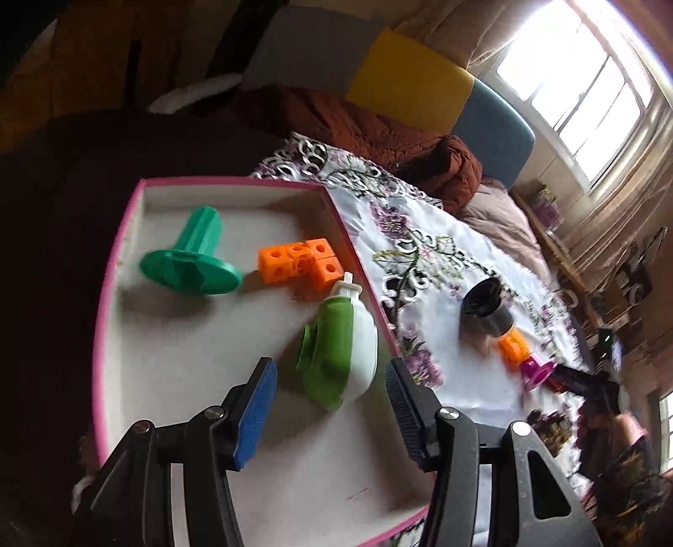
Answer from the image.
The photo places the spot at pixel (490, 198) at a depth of 25.7 inches.
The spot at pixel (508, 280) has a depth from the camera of 16.2 inches.
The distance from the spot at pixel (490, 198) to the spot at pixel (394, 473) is 31.3 inches.
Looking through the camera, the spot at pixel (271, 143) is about 13.6 inches away.
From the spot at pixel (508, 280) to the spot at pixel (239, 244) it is 18.3 inches.
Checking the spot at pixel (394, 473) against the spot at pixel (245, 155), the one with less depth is the spot at pixel (394, 473).
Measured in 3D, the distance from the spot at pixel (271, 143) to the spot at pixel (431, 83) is 27.9 inches.
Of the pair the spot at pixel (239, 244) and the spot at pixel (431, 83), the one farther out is the spot at pixel (431, 83).
